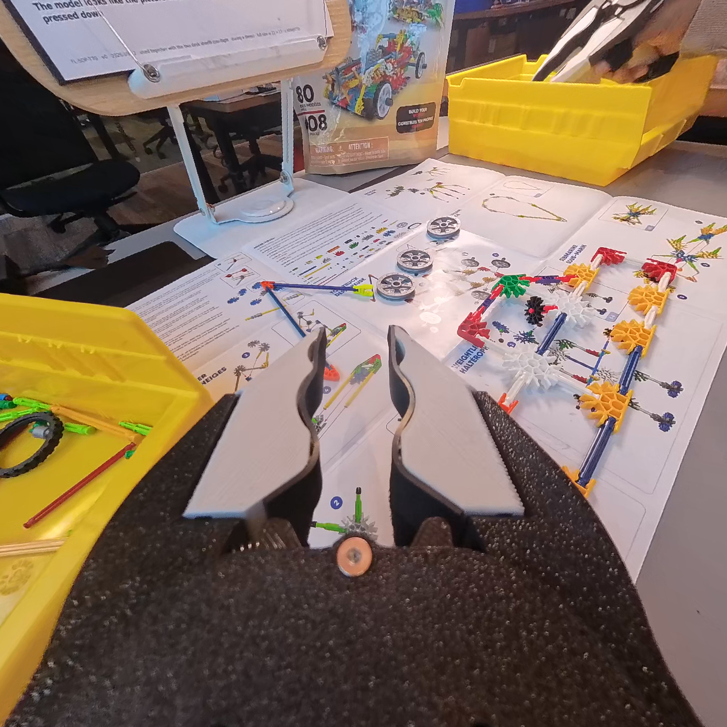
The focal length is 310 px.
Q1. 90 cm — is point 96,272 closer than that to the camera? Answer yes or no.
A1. Yes.

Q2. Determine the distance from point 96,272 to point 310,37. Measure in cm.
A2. 36.2

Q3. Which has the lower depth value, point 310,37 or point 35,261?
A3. point 310,37

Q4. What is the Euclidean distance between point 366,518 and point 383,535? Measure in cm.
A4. 1.2

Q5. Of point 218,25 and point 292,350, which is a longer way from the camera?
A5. point 218,25

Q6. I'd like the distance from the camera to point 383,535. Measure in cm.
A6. 16.1

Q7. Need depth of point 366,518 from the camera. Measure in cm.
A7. 16.7

